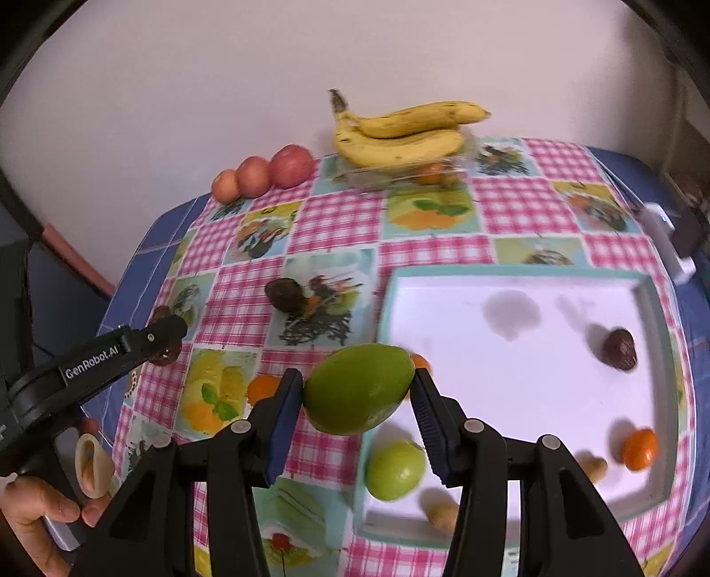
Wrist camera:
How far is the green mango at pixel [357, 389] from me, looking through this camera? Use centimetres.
10.1 centimetres
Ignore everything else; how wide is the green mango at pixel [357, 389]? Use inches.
1.9 inches
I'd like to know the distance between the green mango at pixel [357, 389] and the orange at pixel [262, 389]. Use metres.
0.160 metres
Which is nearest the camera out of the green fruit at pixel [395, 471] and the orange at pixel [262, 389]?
the green fruit
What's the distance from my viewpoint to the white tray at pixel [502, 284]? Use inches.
9.1 inches
